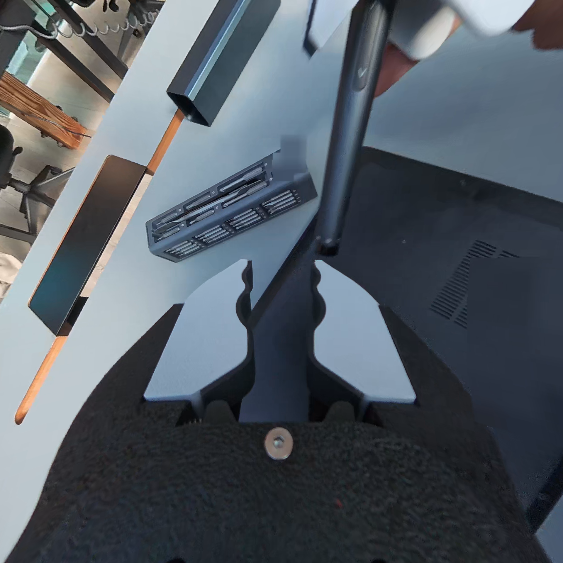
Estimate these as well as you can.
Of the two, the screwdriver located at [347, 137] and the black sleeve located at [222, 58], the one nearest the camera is the screwdriver.
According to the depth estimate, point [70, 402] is two hundred seventy-eight millimetres from the camera.
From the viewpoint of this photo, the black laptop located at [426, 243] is one hundred seventy-three millimetres away.
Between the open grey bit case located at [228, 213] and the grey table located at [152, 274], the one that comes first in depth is the open grey bit case.
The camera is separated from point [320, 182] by two hundred twenty-eight millimetres.
